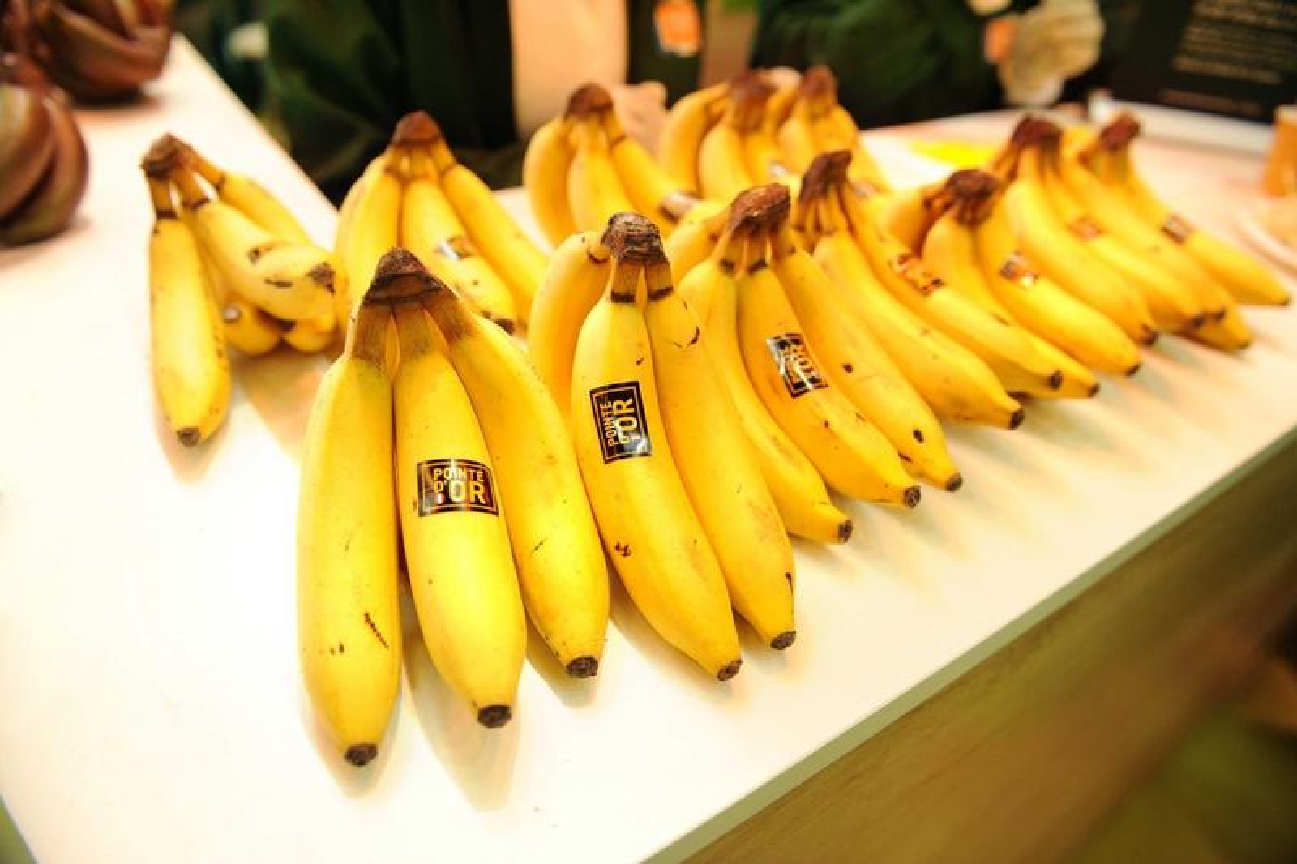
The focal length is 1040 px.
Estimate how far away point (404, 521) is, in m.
0.392
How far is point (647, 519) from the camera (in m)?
0.404
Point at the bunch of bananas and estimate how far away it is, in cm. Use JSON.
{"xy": [443, 511], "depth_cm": 38.2}
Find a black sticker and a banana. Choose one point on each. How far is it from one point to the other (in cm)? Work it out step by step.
Black sticker: pixel (456, 487), depth ≈ 38.7 cm
Banana: pixel (349, 545), depth ≈ 38.0 cm
Gap across the image ≈ 4.3 cm
Depth gap = 38.7 - 38.0 = 0.7 cm
Straight-line distance = √(gap across the image² + depth gap²) = √(4.3² + 0.7²) = 4.4 cm
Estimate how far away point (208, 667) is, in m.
0.383
